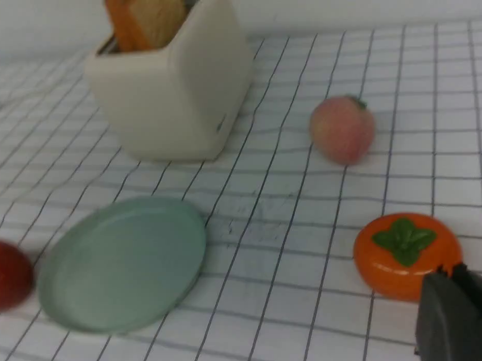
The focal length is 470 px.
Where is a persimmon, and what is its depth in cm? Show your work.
Location: (406, 246)
Edge pixels: (367, 283), (442, 223)
Size in pixels = sqrt((442 - 367)^2 + (283 - 223)^2) = 96 px
Physical size: about 8.0 cm
Distance = focal length * physical size / size in pixels = 470 * 8.0 / 96 = 39.2 cm
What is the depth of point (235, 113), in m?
0.633
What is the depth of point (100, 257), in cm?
52.7
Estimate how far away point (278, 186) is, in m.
0.551
